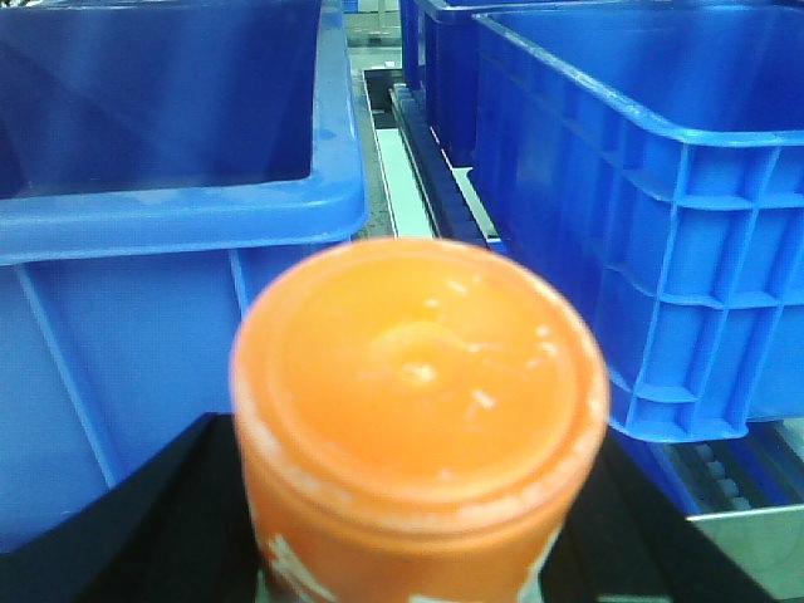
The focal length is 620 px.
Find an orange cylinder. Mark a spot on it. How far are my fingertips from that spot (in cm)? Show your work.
Where the fingertips would meet: at (388, 427), depth ≈ 12.0 cm
Orange cylinder: at (420, 388), depth ≈ 7.7 cm
Ahead = object depth - fingertip depth = 7.7 - 12.0 = -4.3 cm
Right of the fingertips ≈ 0.4 cm
Down from the fingertips ≈ -1.6 cm
Distance = √(ahead² + right² + down²) = √((-4.3)² + 0.4² + (-1.6)²) = 4.6 cm
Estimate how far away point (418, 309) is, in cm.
8.7
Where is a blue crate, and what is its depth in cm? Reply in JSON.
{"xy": [130, 285], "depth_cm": 20.5}
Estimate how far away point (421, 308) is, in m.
0.087
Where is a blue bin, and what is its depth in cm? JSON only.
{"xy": [637, 175], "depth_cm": 27.4}
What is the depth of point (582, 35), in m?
0.630
